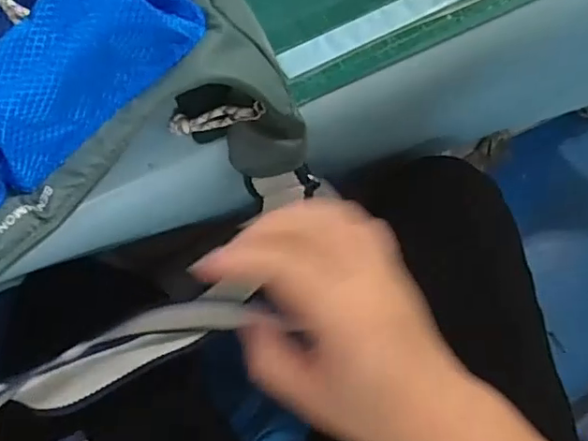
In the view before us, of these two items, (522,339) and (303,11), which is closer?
(303,11)

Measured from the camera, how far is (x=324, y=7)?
361 mm

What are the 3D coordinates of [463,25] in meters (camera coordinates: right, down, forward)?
(0.109, -0.125, 0.356)

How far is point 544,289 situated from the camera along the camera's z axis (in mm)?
1174

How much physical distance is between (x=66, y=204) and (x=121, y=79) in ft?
0.24

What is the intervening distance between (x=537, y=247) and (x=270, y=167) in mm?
980

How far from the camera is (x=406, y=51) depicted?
0.35 m

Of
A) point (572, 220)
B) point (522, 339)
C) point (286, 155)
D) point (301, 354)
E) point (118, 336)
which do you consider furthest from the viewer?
point (572, 220)

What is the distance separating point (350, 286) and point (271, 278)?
0.04 meters

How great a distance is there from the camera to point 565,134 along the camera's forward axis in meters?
1.11

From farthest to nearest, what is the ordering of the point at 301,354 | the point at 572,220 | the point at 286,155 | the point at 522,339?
the point at 572,220 > the point at 522,339 > the point at 286,155 > the point at 301,354

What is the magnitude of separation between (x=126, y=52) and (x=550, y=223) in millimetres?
1048

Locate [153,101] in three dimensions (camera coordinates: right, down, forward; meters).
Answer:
(-0.072, -0.061, 0.280)

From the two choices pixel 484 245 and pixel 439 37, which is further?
pixel 484 245

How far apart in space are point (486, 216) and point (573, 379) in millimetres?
797

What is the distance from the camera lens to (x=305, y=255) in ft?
0.85

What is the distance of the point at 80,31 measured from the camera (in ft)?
0.87

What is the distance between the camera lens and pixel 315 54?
35.0cm

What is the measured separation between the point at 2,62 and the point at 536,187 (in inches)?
42.61

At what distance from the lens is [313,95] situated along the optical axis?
34.7 centimetres

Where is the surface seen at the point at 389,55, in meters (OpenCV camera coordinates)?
(0.061, -0.104, 0.350)

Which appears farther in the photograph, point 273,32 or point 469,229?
point 469,229

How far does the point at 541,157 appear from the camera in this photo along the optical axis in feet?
3.67
